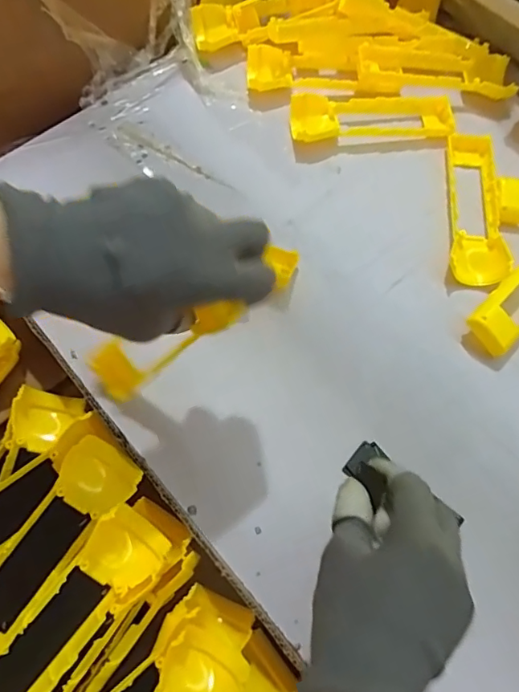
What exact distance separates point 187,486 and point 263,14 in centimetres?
51.4

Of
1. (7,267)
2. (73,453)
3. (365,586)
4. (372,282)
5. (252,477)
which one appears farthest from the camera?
(372,282)

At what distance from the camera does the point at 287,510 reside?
38.6 cm

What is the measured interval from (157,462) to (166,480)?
1.6cm

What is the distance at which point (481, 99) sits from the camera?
548 millimetres

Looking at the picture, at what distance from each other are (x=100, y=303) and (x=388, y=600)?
0.662 ft

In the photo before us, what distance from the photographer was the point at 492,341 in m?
0.423

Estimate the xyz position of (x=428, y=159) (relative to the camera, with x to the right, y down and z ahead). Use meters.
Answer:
(0.175, -0.194, 0.529)

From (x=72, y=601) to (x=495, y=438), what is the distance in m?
0.333

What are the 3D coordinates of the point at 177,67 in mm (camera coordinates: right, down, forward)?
(-90, -308, 565)

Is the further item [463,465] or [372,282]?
[372,282]

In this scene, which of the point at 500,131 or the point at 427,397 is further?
the point at 500,131

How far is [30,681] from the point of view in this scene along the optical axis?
32.4cm

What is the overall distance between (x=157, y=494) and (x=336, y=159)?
0.364 m

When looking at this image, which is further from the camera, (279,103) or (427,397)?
(279,103)

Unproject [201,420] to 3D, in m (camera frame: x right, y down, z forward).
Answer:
(-0.047, 0.060, 0.409)

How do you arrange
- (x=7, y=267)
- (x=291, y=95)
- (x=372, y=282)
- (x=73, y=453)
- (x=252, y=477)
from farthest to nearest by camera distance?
1. (x=291, y=95)
2. (x=372, y=282)
3. (x=252, y=477)
4. (x=73, y=453)
5. (x=7, y=267)

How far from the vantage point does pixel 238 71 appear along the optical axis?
56.5 centimetres

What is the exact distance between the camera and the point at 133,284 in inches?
9.83

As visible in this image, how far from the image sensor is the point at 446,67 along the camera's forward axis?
21.53 inches

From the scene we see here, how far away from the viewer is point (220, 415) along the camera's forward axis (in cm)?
41.6

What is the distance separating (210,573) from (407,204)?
379mm

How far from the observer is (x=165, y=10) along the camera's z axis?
55.0 cm
